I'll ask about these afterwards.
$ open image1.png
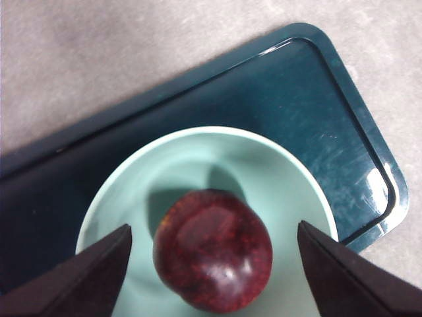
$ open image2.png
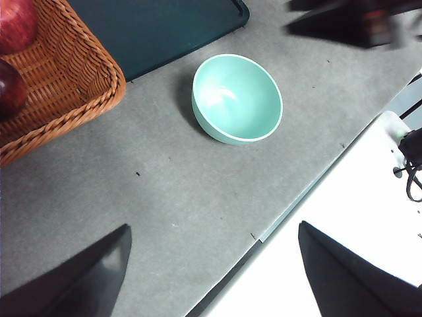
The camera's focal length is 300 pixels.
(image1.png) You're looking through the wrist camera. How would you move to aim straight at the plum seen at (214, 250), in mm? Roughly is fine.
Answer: left: 2 millimeters, down: 16 millimeters
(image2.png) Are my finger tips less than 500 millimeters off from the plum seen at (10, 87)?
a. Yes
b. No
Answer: a. Yes
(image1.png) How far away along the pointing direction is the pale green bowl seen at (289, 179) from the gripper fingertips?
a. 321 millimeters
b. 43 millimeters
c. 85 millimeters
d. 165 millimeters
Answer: b. 43 millimeters
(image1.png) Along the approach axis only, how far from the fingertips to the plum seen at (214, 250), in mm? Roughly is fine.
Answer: 8 millimeters
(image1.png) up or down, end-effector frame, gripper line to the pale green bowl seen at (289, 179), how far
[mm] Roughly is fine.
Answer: up: 4 millimeters
